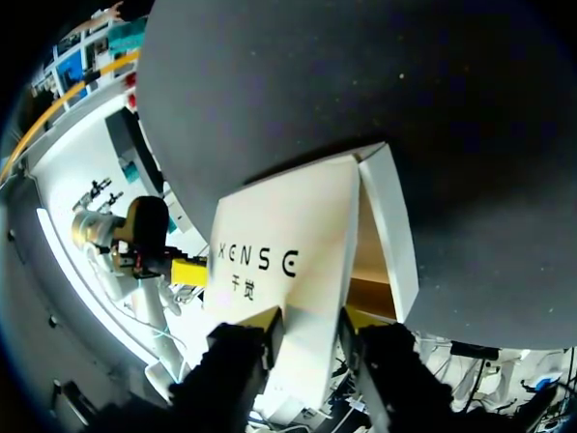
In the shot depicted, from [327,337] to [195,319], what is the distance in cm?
353.1

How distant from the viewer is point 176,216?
8.180 ft

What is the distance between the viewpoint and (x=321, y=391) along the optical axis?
0.285ft

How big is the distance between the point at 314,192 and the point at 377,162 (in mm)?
39

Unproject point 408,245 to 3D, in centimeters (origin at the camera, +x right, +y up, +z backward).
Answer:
(8.6, -2.0, -12.6)

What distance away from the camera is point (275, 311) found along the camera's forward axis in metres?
0.103

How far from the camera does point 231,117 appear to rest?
19.9 centimetres

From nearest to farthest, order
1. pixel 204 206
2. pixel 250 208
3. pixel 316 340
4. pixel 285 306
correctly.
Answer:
1. pixel 316 340
2. pixel 285 306
3. pixel 250 208
4. pixel 204 206

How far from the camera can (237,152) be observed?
229mm

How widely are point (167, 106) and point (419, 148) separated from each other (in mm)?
416

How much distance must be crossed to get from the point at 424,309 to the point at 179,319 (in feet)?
11.549

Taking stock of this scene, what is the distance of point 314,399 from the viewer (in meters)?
0.088

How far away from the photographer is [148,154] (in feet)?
3.268

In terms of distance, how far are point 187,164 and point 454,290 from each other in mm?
470

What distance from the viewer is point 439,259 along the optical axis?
12.5 cm

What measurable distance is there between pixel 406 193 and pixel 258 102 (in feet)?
0.474

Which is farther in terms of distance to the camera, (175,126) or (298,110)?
(175,126)

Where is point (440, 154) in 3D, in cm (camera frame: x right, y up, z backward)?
(8.6, 3.8, -8.9)

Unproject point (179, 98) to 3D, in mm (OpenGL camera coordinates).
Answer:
(-181, 194, -253)

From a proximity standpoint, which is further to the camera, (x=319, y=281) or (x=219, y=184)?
(x=219, y=184)

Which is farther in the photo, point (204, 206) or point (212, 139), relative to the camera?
point (204, 206)

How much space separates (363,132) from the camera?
118mm

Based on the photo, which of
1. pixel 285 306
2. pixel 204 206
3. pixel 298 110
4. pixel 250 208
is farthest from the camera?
pixel 204 206
